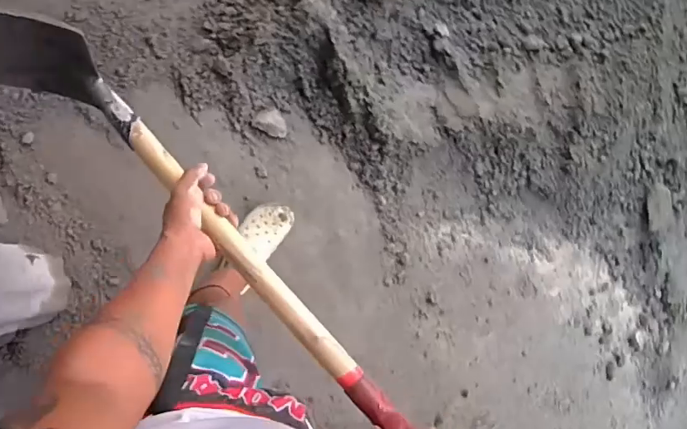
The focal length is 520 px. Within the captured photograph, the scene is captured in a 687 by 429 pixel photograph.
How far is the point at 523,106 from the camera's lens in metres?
1.494

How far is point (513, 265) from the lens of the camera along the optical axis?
1.653 meters

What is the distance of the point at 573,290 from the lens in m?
1.710

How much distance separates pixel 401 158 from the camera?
1.545 meters

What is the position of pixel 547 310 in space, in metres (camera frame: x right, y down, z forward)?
(0.725, 0.307, 1.670)

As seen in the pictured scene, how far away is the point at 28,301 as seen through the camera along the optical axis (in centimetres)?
106.7

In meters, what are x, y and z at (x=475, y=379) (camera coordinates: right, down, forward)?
(0.450, 0.507, 1.568)

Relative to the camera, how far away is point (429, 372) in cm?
153.7

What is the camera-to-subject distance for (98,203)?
1.402 meters

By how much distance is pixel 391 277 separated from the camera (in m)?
1.546

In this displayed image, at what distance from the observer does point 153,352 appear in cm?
44.9

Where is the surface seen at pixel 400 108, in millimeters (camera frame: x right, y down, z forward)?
(179, -312, 1518)
